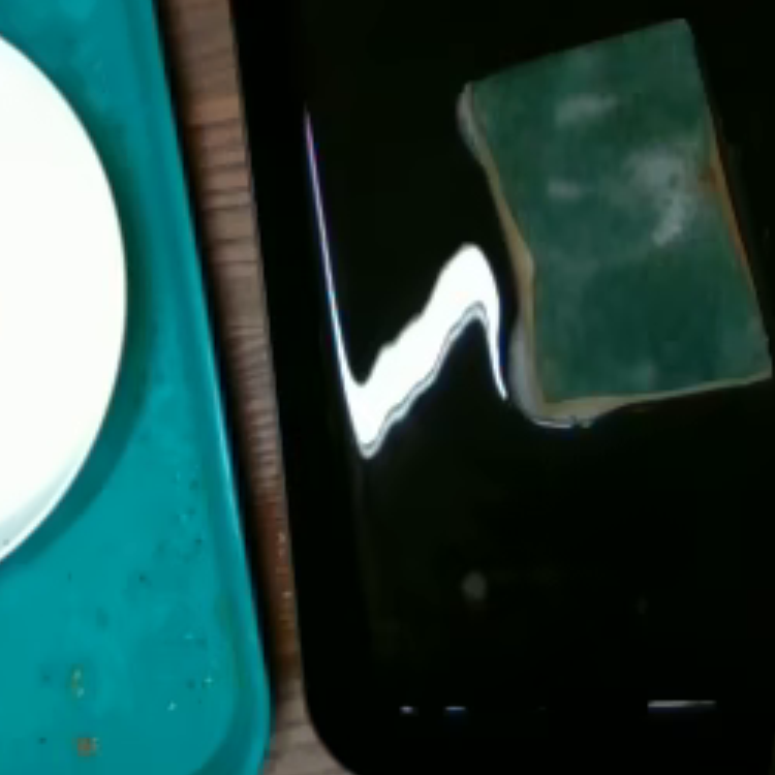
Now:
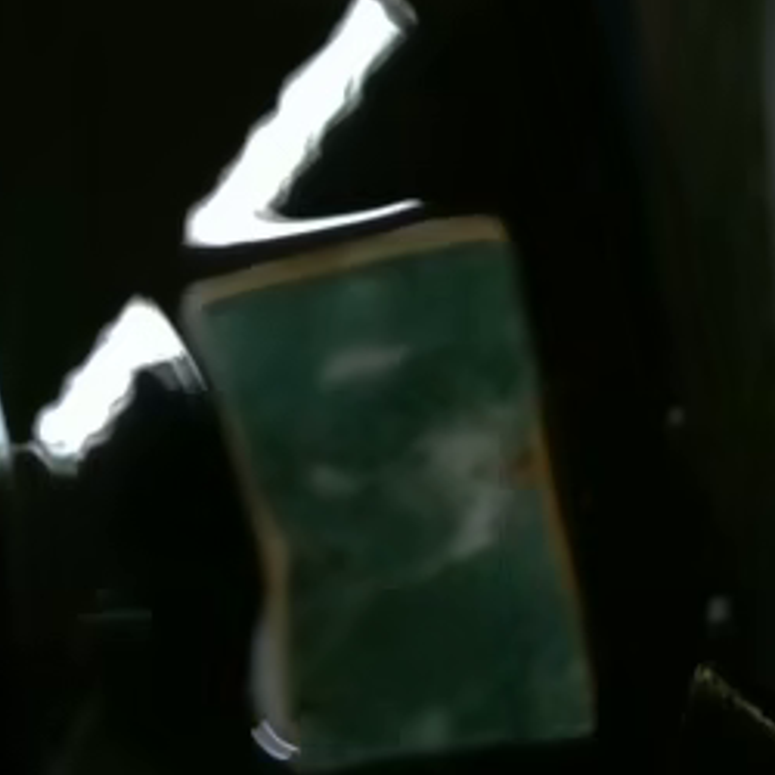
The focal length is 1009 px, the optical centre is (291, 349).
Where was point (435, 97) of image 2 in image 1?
out of view
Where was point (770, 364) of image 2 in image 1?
out of view
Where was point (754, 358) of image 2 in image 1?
out of view
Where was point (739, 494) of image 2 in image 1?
out of view
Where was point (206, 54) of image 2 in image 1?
out of view
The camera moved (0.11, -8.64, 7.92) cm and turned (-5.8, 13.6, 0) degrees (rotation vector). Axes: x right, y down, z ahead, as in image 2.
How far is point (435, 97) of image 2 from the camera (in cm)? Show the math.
Match in image 1: out of view, so can't triangulate
Estimated depth ≈ 19.3 cm
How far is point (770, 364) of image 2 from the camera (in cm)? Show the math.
Match in image 1: out of view, so can't triangulate
Estimated depth ≈ 19.5 cm
